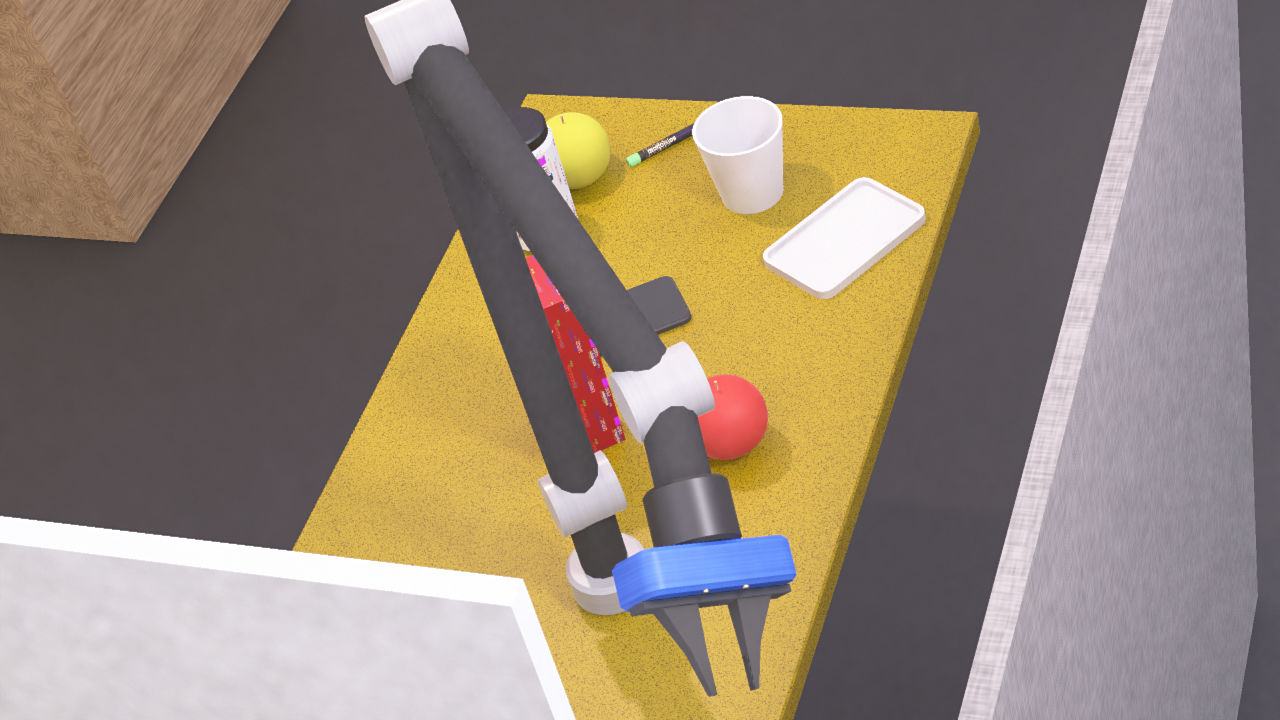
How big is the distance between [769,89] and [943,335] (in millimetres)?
646

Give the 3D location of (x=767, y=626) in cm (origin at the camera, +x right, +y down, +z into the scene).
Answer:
(10.8, 22.5, 197.6)

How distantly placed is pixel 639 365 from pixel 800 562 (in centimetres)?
43.2

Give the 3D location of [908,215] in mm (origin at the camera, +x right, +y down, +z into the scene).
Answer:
(264, -142, 2298)

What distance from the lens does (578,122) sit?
2396 mm

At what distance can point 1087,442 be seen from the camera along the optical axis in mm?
1632

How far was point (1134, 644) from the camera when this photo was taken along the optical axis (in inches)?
75.30

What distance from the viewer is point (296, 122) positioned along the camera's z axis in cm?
390.6

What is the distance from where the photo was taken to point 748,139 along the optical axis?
2369mm

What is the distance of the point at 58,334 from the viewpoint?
3.642m

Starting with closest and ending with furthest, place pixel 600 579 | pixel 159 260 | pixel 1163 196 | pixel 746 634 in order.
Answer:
1. pixel 746 634
2. pixel 1163 196
3. pixel 600 579
4. pixel 159 260

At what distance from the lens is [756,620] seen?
5.349 feet

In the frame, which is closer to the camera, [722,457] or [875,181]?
[722,457]

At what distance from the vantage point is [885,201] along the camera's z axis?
2.319 m

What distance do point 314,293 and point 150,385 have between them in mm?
284

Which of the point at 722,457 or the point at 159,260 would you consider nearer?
the point at 722,457

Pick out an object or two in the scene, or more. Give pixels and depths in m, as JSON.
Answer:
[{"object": "pen", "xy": [660, 146], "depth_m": 2.443}, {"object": "tray", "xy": [844, 238], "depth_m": 2.293}]

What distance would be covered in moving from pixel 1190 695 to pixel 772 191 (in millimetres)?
642
